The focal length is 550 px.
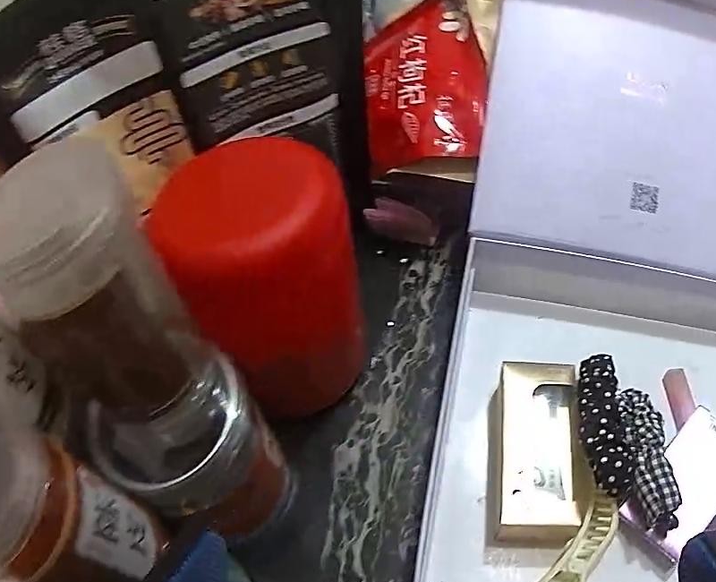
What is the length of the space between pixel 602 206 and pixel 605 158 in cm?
3.4

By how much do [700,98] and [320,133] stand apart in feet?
0.86

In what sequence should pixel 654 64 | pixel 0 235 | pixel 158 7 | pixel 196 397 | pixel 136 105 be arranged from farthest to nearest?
pixel 654 64, pixel 136 105, pixel 158 7, pixel 196 397, pixel 0 235

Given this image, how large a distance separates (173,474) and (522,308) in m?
0.26

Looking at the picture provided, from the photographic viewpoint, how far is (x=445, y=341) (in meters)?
0.37

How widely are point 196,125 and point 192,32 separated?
54 mm

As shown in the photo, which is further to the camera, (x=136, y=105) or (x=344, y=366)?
(x=344, y=366)

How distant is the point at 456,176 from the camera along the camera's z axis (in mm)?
367

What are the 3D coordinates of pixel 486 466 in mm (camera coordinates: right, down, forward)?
(76, 104, 309)

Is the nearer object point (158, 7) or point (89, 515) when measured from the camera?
point (89, 515)

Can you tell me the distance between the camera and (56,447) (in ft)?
0.54

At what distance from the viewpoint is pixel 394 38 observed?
0.40 m

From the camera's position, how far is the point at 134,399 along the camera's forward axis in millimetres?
206

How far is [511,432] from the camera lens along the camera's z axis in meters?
0.28

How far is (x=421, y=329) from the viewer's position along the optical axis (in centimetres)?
37.8

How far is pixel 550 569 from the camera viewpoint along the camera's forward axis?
0.825 ft

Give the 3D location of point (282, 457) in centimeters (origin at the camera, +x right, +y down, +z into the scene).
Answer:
(-4.6, 9.7, 31.2)
